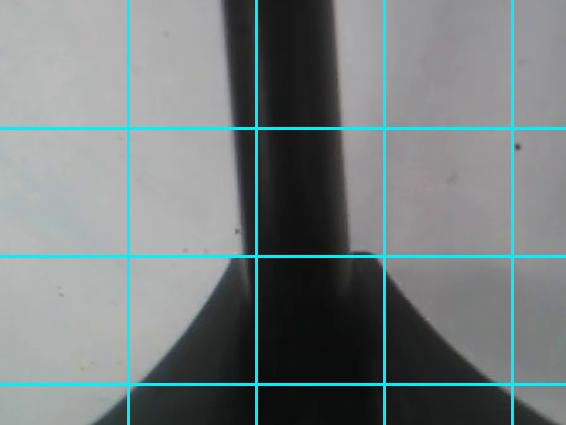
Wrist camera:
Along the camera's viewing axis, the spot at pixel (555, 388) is 17 centimeters out.
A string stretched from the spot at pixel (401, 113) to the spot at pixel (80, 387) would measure 13 centimeters.
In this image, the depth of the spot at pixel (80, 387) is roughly 20 centimeters.
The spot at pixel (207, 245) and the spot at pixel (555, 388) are 10 centimeters apart.
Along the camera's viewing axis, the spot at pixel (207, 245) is 16 centimeters out.
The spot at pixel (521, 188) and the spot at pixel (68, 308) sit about 13 centimeters from each other.
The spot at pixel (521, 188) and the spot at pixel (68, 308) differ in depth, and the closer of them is the spot at pixel (521, 188).
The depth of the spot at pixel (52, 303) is 18 centimeters.
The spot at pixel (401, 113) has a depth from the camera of 13 centimeters.
